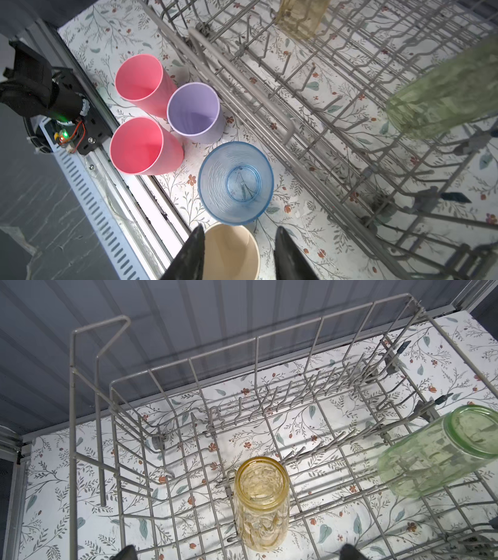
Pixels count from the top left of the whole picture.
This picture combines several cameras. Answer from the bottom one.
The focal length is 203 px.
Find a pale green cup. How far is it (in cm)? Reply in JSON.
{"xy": [430, 456], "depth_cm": 25.1}
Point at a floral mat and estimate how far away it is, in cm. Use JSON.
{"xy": [51, 510], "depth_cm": 40.2}
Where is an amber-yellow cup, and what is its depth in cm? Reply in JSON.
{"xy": [261, 507], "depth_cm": 20.8}
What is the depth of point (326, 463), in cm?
36.9
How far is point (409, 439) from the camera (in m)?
0.28
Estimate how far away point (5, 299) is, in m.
0.28
